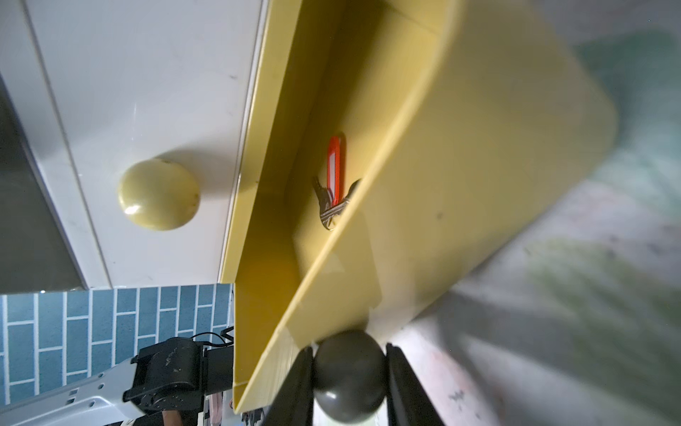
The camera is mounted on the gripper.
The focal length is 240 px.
Input: Which lies at a shorter distance from the camera: the yellow knob at pixel (160, 194) or the metal keys at pixel (336, 174)? Tell me briefly.
Output: Closer: the yellow knob
Input: Tell me how far into the scene the spot at pixel (103, 71) sits, measured from the camera. Tell me briefly.
Output: 2.9 inches or so.
Input: camera to the spot at pixel (168, 300) distance pls
Answer in a sentence.
Output: Its depth is about 24.2 inches.
Input: Need depth of the spot at pixel (599, 306) from the camera. Tell me briefly.
Output: Depth: 2.4 inches.
Input: Which of these two is further from the camera: the spot at pixel (562, 372), the spot at pixel (141, 250)? Tell me briefly.
Output: Farther: the spot at pixel (141, 250)
Input: Is the spot at pixel (580, 15) more remote from the camera than the spot at pixel (177, 364)? Write 1 for yes and 0 for no.
Output: 0
Input: Now find how far the spot at pixel (103, 71) is from the spot at pixel (599, 306). Tell me briefly.
Output: Around 6.1 inches.
Input: So how far is the yellow knob at pixel (160, 194) from the metal keys at pixel (336, 174)? Tell me briefly.
Output: Just about 4.0 inches.
